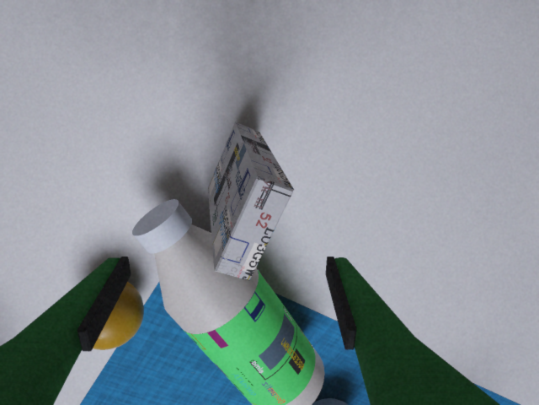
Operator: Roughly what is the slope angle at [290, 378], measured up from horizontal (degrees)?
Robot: 24 degrees.
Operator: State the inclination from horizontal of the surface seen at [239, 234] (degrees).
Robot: 1 degree.
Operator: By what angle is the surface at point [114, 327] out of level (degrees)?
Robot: 25 degrees.
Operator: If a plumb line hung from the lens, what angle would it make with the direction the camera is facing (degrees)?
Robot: 26 degrees.
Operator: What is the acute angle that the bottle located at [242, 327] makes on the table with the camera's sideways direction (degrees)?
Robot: 61 degrees.
